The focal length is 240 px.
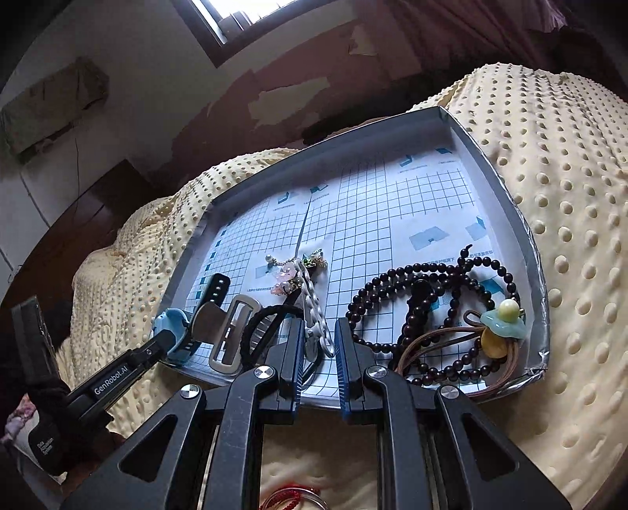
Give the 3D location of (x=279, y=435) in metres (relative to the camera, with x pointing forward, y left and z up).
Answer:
(0.126, 0.023, -0.109)

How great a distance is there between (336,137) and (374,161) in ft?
0.165

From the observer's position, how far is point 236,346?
159 millimetres

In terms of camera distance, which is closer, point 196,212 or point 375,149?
point 375,149

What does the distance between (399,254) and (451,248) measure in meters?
0.037

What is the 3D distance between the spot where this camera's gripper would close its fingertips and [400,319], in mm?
50

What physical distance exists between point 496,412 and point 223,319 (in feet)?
0.625

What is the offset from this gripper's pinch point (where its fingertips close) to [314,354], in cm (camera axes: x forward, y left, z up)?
(1.1, 0.1, -1.8)

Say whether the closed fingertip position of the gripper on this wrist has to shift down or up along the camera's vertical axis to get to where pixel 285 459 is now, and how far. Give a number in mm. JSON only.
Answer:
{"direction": "down", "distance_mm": 83}

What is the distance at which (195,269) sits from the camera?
31.0 cm

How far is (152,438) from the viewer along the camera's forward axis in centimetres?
4.2

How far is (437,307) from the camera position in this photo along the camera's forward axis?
0.124 meters

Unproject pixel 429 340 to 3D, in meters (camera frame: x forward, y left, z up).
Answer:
(0.114, -0.060, -0.040)

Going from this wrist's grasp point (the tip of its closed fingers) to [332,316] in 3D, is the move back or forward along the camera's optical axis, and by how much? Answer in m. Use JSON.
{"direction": "forward", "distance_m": 0.032}

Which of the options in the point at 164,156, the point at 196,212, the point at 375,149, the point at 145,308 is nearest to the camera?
the point at 375,149

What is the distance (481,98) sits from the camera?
0.190 metres

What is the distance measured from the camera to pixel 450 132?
17.9 centimetres

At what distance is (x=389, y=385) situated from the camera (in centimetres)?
6.9

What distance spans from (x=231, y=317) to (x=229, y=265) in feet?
0.351

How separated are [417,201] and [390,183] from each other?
0.039 m

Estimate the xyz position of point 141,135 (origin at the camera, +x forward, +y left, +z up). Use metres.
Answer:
(1.012, 1.039, 0.774)

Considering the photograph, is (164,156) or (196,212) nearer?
(196,212)

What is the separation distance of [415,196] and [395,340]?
0.382 ft

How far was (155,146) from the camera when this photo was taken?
106.7cm

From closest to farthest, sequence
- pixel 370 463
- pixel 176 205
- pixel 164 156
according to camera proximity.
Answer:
pixel 370 463 < pixel 176 205 < pixel 164 156

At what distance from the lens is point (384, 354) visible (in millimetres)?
127

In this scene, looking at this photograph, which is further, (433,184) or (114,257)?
(114,257)
